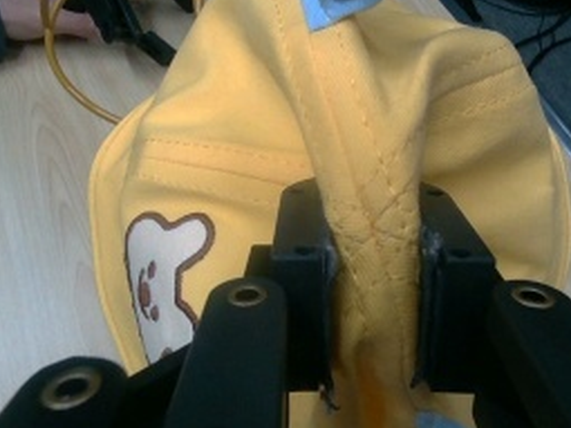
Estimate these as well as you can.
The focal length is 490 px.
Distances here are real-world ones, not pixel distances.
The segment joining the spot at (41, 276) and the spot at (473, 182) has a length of 36.2 cm.
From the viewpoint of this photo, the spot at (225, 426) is 5.0 cm away.
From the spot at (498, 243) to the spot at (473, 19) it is 156.3 cm.
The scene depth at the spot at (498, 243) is 14.1 cm.
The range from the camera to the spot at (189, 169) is 12.4 cm.
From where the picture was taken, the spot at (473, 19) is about 147.5 cm away.
